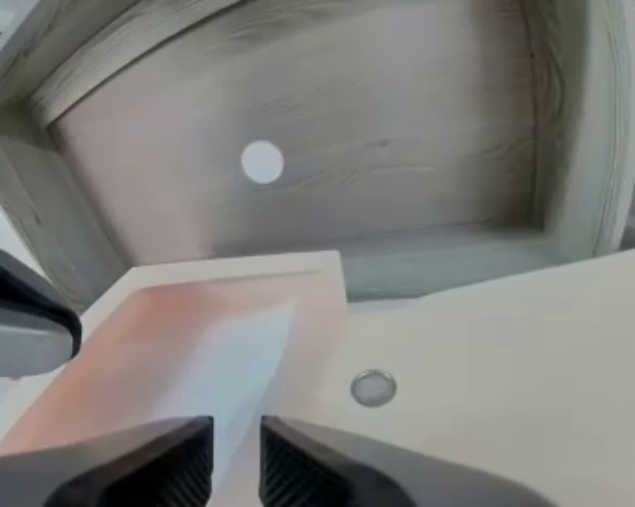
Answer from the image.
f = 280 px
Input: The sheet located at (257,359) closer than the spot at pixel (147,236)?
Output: Yes
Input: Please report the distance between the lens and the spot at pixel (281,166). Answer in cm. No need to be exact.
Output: 32
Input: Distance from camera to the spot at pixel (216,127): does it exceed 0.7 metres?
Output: No
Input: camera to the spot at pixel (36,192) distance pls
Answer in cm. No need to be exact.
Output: 27
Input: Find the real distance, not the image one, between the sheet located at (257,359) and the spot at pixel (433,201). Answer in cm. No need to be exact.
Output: 26
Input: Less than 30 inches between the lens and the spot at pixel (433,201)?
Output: Yes
